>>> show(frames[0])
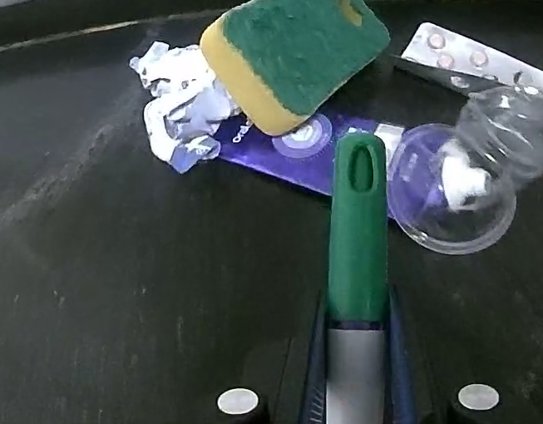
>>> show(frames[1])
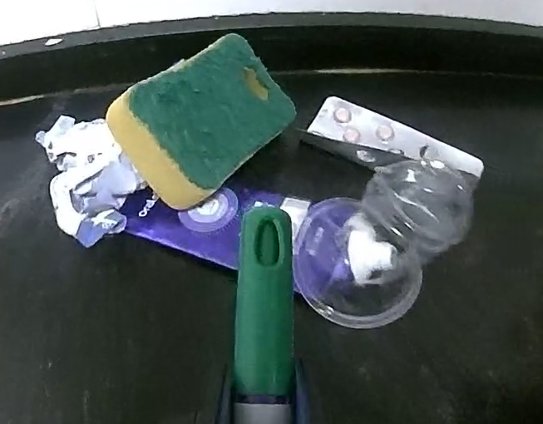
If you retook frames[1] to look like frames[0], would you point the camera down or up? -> down
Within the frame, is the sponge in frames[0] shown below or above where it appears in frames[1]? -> above
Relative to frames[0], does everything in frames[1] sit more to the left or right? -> left
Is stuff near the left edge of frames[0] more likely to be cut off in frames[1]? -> yes
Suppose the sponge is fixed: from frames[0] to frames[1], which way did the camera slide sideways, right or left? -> right
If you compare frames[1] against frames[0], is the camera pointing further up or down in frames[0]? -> down
